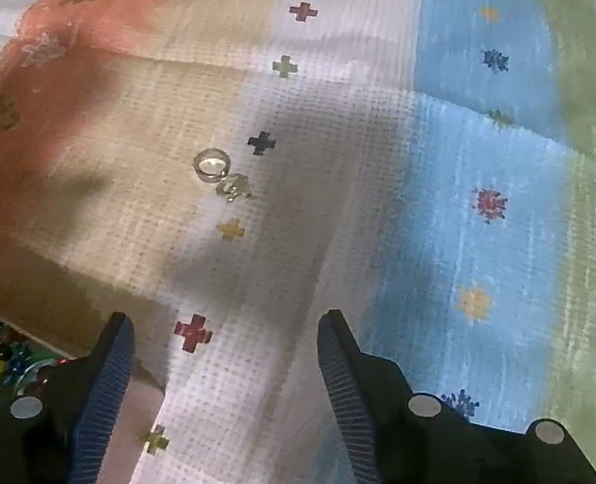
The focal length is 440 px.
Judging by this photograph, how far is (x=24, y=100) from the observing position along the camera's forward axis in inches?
10.05

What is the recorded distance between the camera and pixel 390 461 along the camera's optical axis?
0.232ft

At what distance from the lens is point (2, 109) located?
0.25m

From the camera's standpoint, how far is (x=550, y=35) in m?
0.29

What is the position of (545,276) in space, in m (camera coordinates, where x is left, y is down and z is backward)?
(-0.146, 0.021, -0.227)

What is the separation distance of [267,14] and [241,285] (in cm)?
19.6

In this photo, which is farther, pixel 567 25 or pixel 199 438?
pixel 567 25

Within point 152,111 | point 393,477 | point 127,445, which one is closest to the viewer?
point 393,477

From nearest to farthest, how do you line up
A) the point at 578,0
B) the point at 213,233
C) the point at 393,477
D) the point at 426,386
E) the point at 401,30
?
1. the point at 393,477
2. the point at 426,386
3. the point at 213,233
4. the point at 401,30
5. the point at 578,0

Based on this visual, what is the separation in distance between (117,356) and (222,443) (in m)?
0.11

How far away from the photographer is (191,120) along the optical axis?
0.26 metres

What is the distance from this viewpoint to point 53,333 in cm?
20.7

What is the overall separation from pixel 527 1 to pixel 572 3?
0.07 m

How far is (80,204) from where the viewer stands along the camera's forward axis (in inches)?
9.17

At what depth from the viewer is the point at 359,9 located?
288 millimetres

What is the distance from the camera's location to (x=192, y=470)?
0.18 m

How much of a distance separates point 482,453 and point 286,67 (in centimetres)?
25.1

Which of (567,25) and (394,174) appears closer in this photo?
(394,174)

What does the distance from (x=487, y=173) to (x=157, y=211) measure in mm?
194

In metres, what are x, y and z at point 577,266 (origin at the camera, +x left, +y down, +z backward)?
(-0.174, 0.017, -0.230)

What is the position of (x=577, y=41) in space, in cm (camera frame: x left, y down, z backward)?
(-25.2, -16.6, -29.5)

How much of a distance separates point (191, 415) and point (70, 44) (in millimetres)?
275
